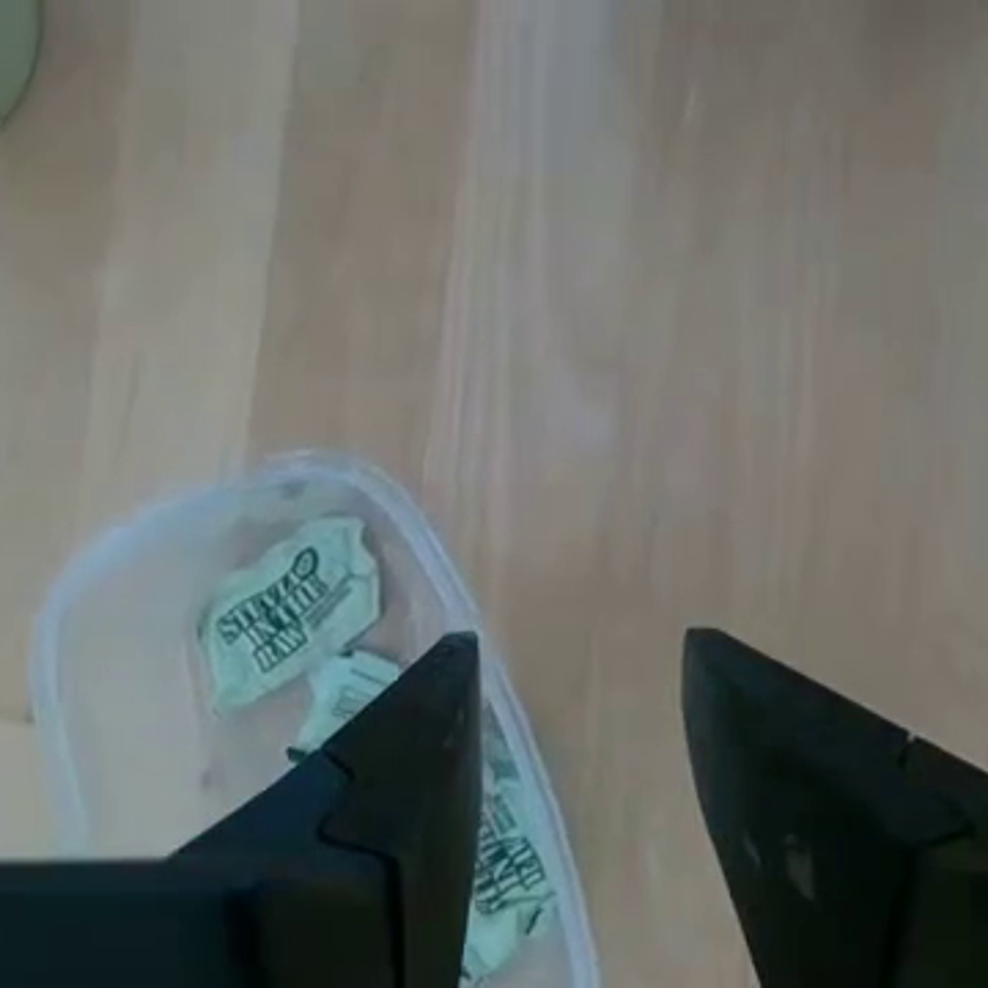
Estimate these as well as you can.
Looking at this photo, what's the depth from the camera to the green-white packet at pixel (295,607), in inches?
8.6 in.

